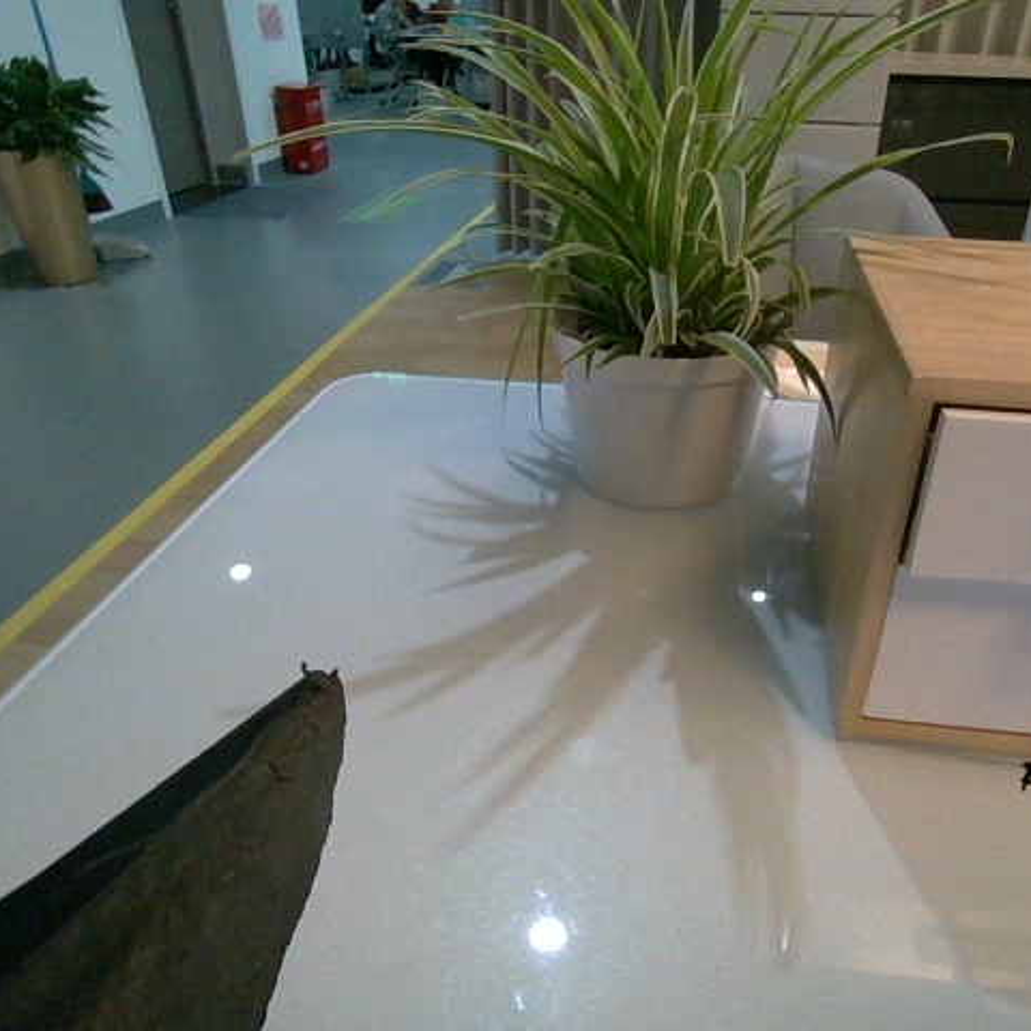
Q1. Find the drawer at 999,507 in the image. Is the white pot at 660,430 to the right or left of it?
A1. left

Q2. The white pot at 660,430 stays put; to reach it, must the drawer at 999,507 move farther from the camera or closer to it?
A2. farther

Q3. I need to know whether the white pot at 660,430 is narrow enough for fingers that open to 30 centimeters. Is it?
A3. Yes

